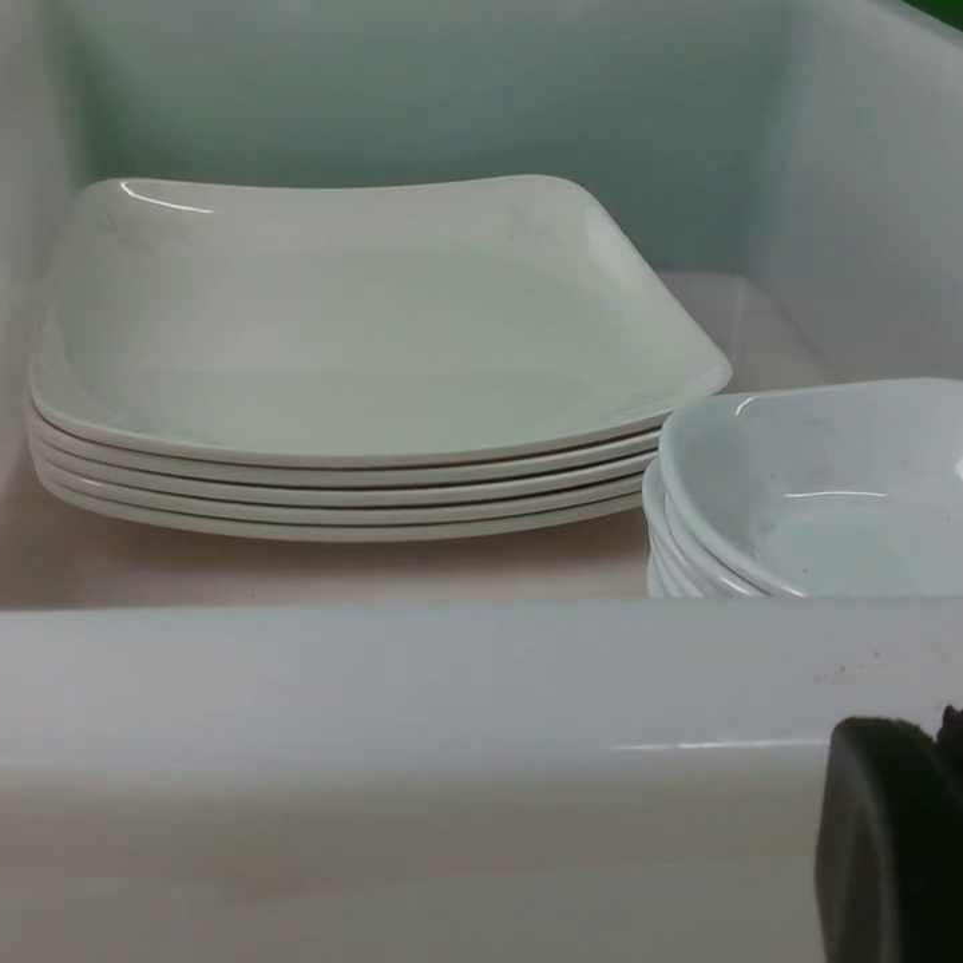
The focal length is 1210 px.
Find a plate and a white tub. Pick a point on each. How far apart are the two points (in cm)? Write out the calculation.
Plate: at (438, 323), depth ≈ 46.6 cm
White tub: at (391, 777), depth ≈ 10.6 cm
Difference across the image ≈ 9.2 cm
Depth difference = 46.6 − 10.6 = 36.0 cm
Total distance = √(difference across the image² + depth difference²) = √(9.2² + 36.0²) = 37.2 cm
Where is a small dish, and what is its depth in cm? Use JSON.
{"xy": [878, 486], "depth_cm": 34.3}
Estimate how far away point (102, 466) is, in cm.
33.6
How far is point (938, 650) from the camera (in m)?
0.135
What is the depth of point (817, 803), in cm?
11.2
